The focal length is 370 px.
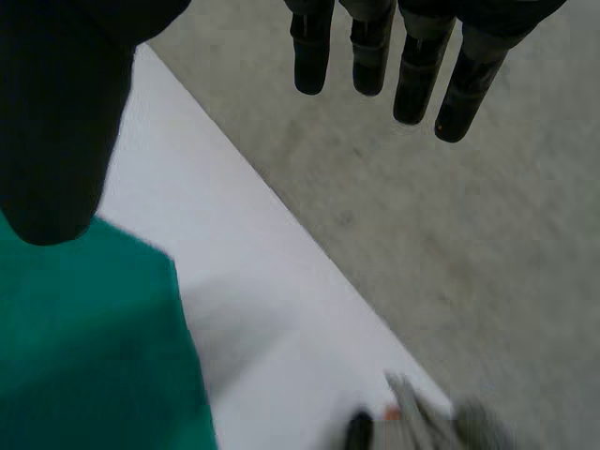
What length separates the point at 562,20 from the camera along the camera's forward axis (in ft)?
1.64

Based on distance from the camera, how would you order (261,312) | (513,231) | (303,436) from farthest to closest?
1. (513,231)
2. (261,312)
3. (303,436)

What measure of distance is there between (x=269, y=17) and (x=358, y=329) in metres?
0.56

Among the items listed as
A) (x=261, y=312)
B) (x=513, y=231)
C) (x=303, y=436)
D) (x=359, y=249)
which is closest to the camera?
(x=303, y=436)

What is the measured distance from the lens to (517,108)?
1.750 ft

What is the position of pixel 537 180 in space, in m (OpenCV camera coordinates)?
(0.352, -0.061, 0.535)

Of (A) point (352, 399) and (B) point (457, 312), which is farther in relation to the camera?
(B) point (457, 312)

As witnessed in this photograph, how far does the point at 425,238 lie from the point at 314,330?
259 millimetres

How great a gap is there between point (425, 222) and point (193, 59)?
1.796ft

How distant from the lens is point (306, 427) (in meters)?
0.34

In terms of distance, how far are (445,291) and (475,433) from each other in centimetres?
36.4

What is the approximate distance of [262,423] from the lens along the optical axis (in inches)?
12.35

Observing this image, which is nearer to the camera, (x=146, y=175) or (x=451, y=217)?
(x=146, y=175)

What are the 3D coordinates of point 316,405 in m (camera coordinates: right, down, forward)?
(0.020, 0.188, 0.377)

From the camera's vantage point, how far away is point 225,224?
0.49 m

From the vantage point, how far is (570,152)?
1.692 ft

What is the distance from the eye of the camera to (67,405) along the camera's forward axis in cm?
22.2

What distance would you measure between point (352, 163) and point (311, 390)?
0.38 m

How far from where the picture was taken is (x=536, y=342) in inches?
22.13

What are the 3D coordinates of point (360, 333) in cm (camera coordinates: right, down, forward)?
(9.6, 16.8, 55.8)

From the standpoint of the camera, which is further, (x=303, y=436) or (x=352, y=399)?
(x=352, y=399)

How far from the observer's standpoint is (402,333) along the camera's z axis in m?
0.64

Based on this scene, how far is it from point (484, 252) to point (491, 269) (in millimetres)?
29
